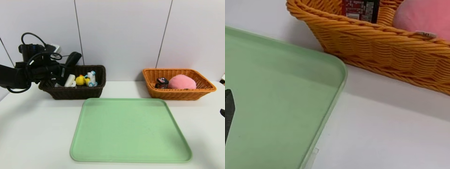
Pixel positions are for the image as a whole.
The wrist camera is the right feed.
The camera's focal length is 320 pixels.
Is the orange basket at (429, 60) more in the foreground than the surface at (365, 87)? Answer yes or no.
yes
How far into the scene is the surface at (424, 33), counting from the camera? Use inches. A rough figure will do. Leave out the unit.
12
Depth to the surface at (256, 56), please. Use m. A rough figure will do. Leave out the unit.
0.41
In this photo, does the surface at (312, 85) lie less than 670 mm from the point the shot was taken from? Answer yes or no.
yes
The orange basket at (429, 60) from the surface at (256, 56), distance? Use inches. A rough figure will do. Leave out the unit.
8
